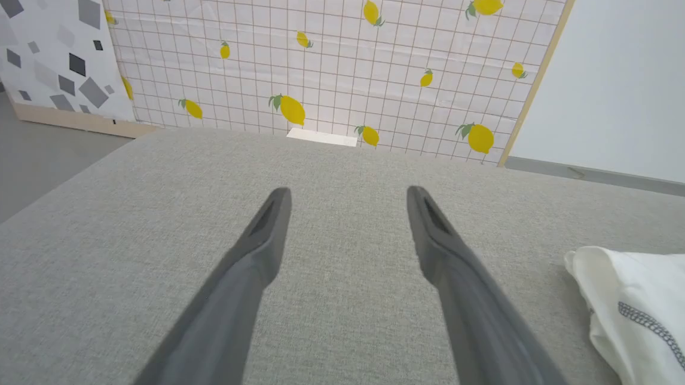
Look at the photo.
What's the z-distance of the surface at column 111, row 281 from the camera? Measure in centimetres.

21.0

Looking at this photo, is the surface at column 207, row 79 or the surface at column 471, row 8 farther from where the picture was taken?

surface at column 207, row 79

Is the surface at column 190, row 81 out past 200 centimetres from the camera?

nope

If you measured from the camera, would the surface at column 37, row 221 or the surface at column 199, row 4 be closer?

surface at column 37, row 221

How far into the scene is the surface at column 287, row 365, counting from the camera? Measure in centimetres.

17.8

